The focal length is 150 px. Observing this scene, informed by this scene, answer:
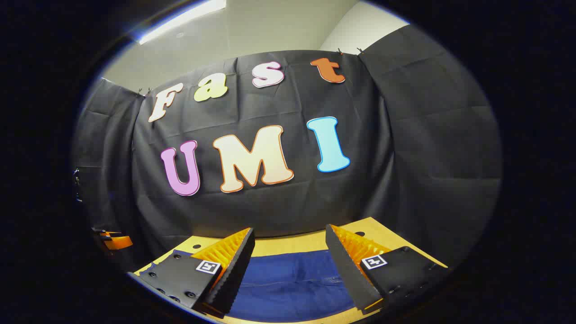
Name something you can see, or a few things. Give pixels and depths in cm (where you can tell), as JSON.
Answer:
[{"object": "jeans", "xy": [292, 279]}, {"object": "table", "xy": [288, 245], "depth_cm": 56.7}]

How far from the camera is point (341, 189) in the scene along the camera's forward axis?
68.0 centimetres

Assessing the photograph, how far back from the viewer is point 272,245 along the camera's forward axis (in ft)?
1.932

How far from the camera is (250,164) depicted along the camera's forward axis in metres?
0.662

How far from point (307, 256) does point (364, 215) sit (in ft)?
1.493

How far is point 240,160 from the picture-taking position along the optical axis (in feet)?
2.166

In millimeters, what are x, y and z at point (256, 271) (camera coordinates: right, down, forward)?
(-114, 432, 375)

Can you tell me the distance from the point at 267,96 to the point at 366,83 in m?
0.670

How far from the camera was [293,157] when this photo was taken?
0.674 metres

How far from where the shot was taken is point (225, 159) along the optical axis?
65.8cm

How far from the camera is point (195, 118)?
0.642 metres

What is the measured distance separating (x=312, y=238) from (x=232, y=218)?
415mm

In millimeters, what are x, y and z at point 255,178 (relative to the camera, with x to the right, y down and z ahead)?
(-155, 68, 662)

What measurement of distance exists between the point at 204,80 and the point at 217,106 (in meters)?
0.294

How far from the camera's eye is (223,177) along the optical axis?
2.173ft
